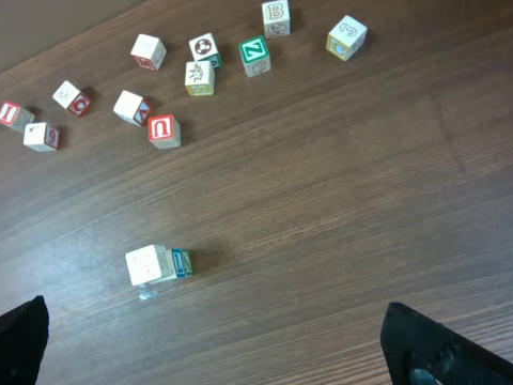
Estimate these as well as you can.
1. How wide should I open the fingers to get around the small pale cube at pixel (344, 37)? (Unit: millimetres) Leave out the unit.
36
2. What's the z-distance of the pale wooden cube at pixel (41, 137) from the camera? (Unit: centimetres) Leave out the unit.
44.6
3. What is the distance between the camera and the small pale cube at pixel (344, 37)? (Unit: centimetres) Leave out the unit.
38.6
